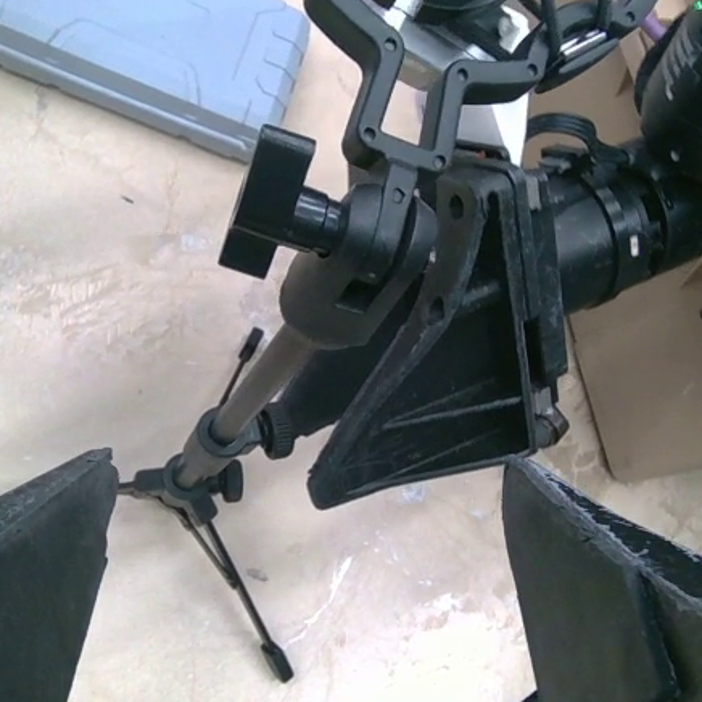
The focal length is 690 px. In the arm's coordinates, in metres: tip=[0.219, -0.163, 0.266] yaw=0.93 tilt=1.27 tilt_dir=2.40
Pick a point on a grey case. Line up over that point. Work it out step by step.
Grey case: at (153, 39)
Spot straight below the gripper: (175, 583)
Error right in the picture ≈ -0.055 m
Error up in the picture ≈ 0.317 m
Picture right, in the arm's axes = (cos(yaw), sin(yaw)) = (cos(0.93), sin(0.93)) = (0.598, 0.802)
Picture up, in the arm's axes = (-sin(yaw), cos(yaw)) = (-0.802, 0.598)
Move = error right × picture right + error up × picture up = -0.055 × (0.598, 0.802) + 0.317 × (-0.802, 0.598) = (-0.287, 0.145) m
Goal = tip + move = (0.219, -0.163) + (-0.287, 0.145) = (-0.068, -0.018) m
Length of the move = √((-0.287)² + 0.145²) = 0.322 m
Lined up already (within 0.02 m)? 0.322 ≥ 0.02, so no
